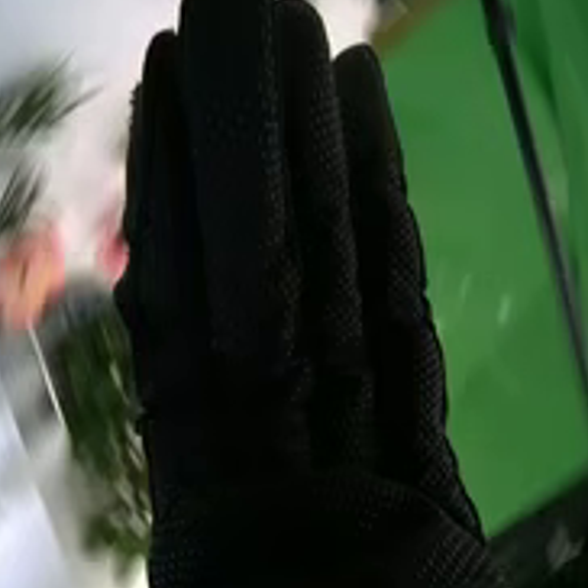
closer: the surface at x=124, y=544 or the surface at x=563, y=169:
The surface at x=563, y=169
depth order the surface at x=79, y=489 vs the surface at x=460, y=366 - farther:
The surface at x=79, y=489
the surface at x=428, y=121 depth:
1.28 metres
camera depth of the surface at x=392, y=79:
1.28 metres
the surface at x=460, y=366–the surface at x=428, y=121 distance:
0.53 metres
the surface at x=583, y=466 depth value:
1.26 metres
